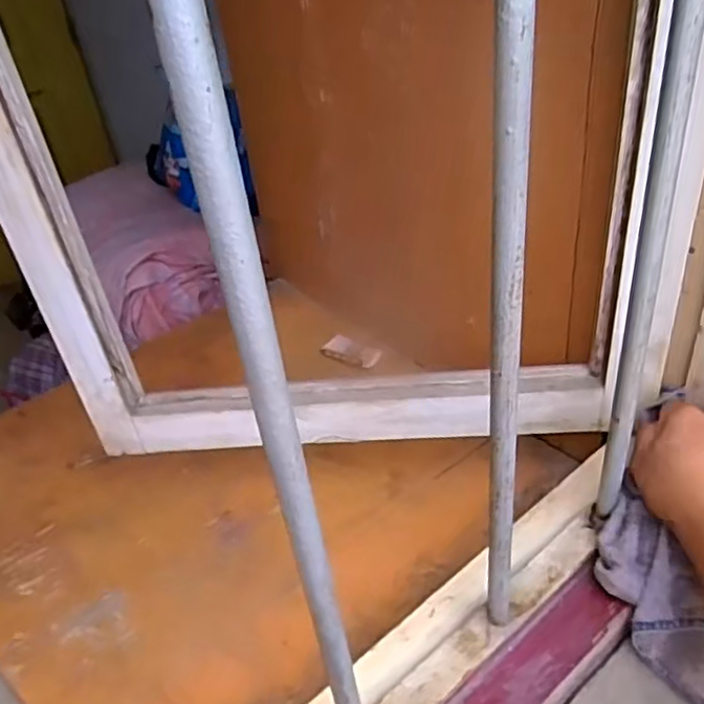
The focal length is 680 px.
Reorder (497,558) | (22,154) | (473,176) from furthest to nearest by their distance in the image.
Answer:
(473,176) → (22,154) → (497,558)

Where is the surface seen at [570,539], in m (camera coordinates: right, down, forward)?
(0.149, 0.128, 0.464)

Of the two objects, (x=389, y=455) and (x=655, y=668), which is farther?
(x=389, y=455)

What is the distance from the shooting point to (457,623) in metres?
0.43

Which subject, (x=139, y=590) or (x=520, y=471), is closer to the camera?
(x=139, y=590)

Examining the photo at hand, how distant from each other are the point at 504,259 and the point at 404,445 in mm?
385

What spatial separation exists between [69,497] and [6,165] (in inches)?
13.89

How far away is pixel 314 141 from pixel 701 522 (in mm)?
519

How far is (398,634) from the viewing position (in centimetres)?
43.3

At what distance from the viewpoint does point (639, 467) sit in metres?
0.46

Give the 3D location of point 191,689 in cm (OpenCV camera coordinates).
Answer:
(-11.5, 24.3, 48.8)

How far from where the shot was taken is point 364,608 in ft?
1.80

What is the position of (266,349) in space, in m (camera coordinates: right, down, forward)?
(-0.026, -0.001, 0.203)

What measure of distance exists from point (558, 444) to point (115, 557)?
411mm

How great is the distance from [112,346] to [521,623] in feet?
1.16

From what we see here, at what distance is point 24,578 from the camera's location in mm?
585

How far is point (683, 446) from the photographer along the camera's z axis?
42.9 cm

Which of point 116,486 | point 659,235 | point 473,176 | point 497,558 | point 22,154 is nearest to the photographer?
point 659,235

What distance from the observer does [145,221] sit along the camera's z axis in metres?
1.58

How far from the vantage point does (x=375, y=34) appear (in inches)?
22.55

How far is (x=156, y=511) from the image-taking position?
2.068 feet

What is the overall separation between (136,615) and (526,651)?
310 millimetres

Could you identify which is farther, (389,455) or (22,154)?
(389,455)
